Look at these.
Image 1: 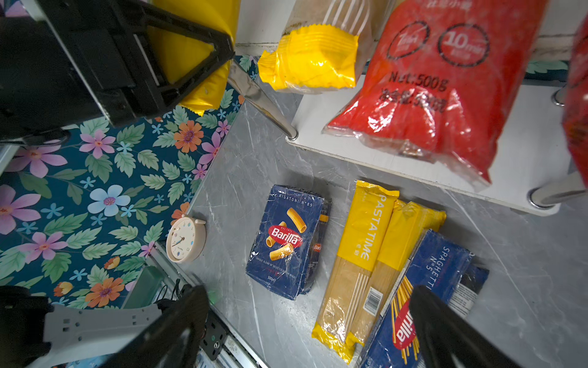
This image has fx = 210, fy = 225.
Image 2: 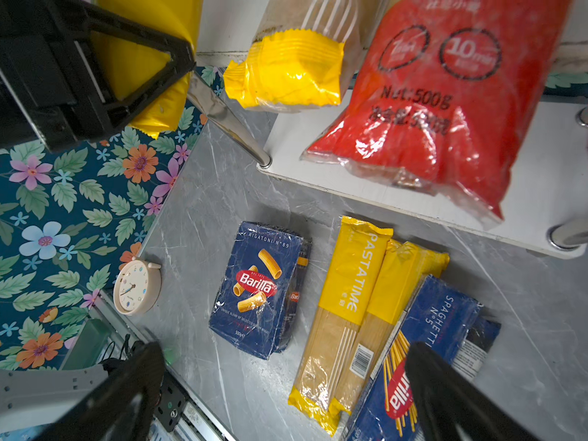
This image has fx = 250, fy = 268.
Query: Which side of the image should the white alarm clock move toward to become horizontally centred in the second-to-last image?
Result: right
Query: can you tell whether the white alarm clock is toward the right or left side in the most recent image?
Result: left
